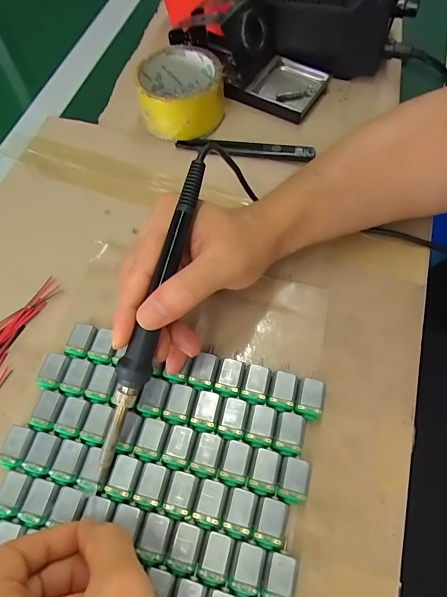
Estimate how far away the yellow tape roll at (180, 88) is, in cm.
40.7
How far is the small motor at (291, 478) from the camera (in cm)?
25.9
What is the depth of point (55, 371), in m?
0.29
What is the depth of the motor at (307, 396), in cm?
28.1
